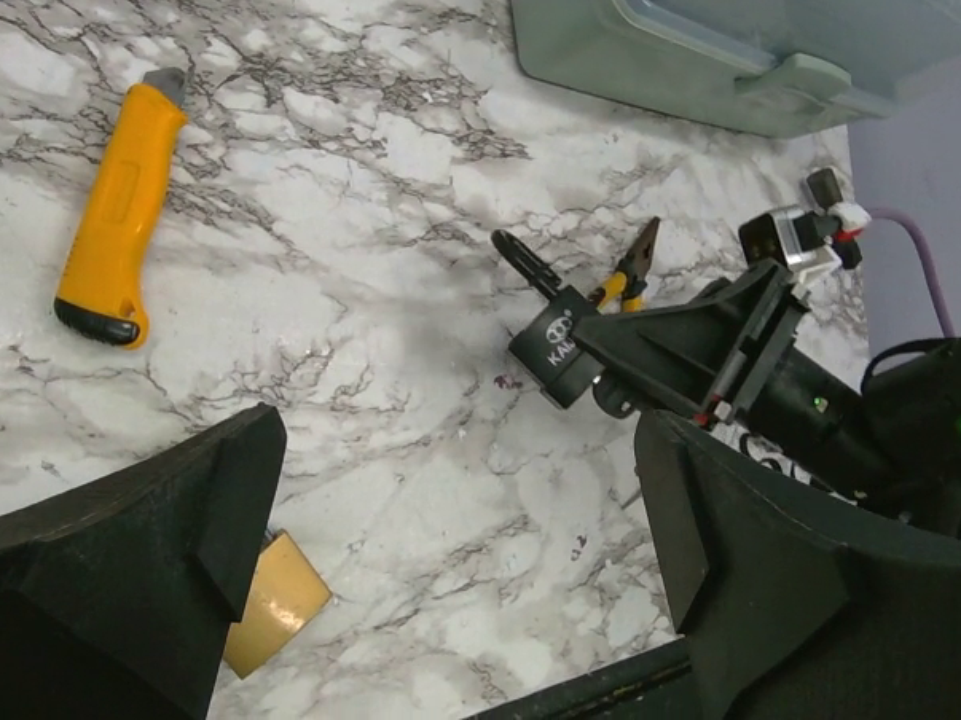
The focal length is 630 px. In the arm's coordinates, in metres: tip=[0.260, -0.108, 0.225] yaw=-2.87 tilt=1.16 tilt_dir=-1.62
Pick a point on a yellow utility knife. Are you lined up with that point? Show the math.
Yellow utility knife: at (96, 305)
Going straight down, the gripper lands at: (225, 443)
Error right in the picture ≈ -0.065 m
Error up in the picture ≈ 0.058 m
Picture right, in the arm's axes = (cos(yaw), sin(yaw)) = (cos(-2.87), sin(-2.87)) = (-0.963, -0.268)
Picture up, in the arm's axes = (-sin(yaw), cos(yaw)) = (0.268, -0.963)
Move = error right * picture right + error up * picture up = -0.065 * (-0.963, -0.268) + 0.058 * (0.268, -0.963) = (0.078, -0.038) m
Target = tip + move = (0.260, -0.108) + (0.078, -0.038) = (0.338, -0.146) m
Length of the move = sqrt(0.078^2 + (-0.038)^2) = 0.087 m
Lined up (within 0.02 m)? 0.087 >= 0.02, so no
